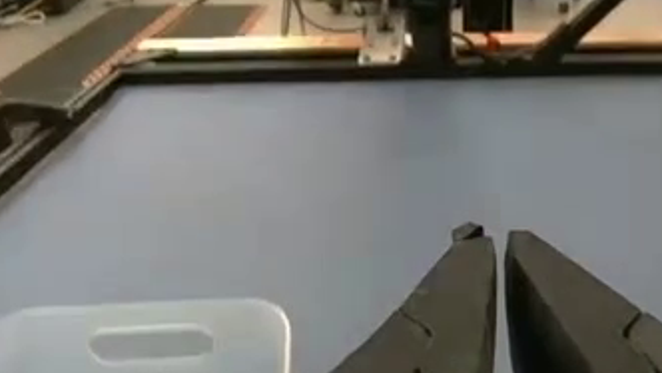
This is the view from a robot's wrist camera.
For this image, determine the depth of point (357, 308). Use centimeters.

about 39.1 centimeters

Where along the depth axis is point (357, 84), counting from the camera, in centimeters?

about 67.3 centimeters

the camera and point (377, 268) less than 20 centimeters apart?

no

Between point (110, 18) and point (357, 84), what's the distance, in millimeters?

about 2968 millimeters

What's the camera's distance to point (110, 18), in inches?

about 131.4 inches

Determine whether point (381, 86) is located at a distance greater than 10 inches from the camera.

yes

